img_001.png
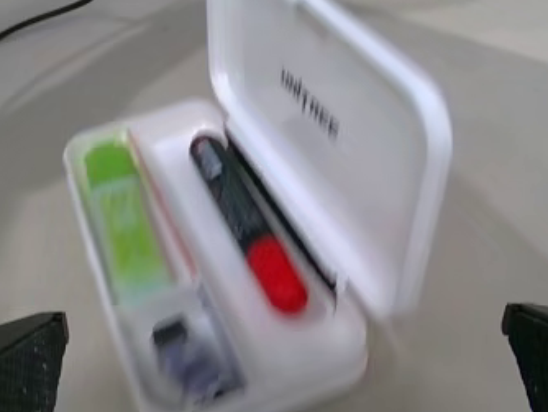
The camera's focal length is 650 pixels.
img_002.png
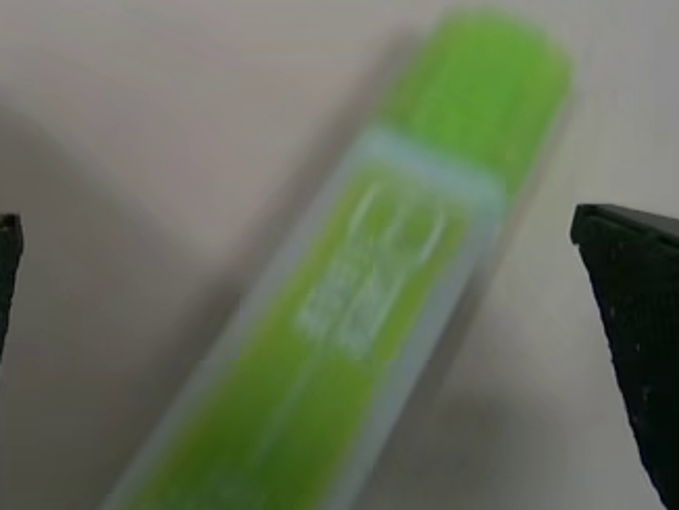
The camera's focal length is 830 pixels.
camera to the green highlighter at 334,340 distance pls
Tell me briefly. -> The depth is 11.9 centimeters.
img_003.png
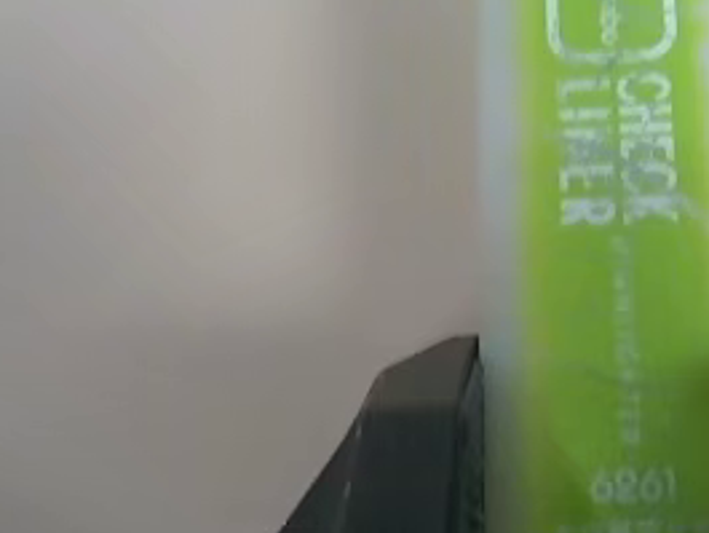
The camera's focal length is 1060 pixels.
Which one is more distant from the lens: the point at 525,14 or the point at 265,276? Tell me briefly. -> The point at 265,276 is the more distant one.
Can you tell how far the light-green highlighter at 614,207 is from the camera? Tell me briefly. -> Its depth is about 8.2 centimeters.
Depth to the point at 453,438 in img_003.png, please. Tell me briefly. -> It's 7.0 centimeters away.
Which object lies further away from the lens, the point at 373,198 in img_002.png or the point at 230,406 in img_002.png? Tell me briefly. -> The point at 373,198 in img_002.png is farther.
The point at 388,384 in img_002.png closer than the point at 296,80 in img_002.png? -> yes
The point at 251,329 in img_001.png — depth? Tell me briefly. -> That's 26.2 centimeters.
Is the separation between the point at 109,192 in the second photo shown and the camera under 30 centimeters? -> yes
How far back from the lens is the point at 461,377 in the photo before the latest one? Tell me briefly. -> It's about 13.1 centimeters away.
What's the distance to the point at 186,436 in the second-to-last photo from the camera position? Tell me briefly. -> 11.0 centimeters.
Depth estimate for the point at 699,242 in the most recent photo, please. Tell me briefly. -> Maybe 8.1 centimeters.
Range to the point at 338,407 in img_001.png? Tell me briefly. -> Close to 23.0 centimeters.
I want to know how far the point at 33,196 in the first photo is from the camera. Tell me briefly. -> I'd say 35.7 centimeters.
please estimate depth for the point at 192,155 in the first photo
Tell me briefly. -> Roughly 34.2 centimeters from the viewpoint.
